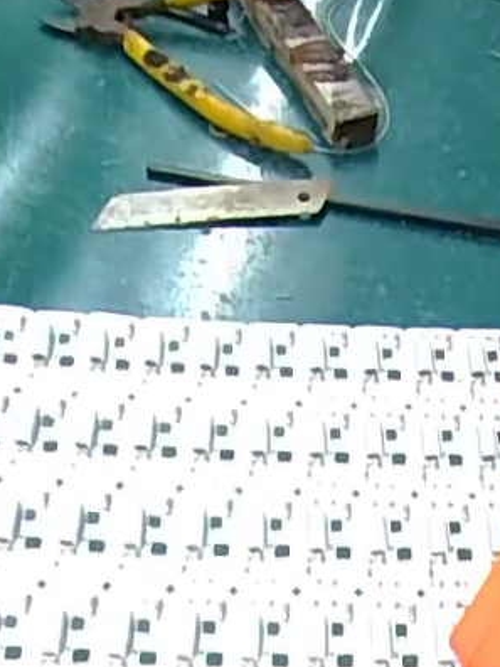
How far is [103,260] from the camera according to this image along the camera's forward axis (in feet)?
1.27

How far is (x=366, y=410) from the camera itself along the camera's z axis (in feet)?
1.14

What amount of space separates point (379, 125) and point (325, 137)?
24 millimetres

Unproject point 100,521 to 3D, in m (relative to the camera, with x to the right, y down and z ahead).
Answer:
(-0.048, 0.061, 0.323)

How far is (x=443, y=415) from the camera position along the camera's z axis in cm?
34.7

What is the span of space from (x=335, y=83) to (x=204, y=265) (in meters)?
0.10

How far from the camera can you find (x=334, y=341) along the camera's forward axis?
1.198 ft

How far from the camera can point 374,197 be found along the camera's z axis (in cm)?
40.5

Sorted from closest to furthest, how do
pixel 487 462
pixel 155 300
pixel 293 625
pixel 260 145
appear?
pixel 293 625, pixel 487 462, pixel 155 300, pixel 260 145

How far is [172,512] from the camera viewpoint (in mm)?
326

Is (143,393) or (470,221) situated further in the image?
(470,221)

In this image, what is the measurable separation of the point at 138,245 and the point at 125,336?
0.05 m

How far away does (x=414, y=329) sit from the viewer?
14.48 inches

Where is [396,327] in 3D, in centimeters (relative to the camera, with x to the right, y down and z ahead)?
(5.6, -0.2, 36.9)

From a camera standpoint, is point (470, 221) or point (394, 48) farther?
point (394, 48)

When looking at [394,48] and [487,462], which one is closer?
[487,462]

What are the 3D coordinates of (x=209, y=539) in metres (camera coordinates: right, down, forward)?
(-0.013, 0.067, 0.320)

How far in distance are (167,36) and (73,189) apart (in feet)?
0.34

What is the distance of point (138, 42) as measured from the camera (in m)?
0.44

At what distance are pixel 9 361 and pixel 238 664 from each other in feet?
0.44

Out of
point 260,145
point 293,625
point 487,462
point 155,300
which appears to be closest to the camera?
point 293,625

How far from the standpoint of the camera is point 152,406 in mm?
347

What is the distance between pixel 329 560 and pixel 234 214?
151mm
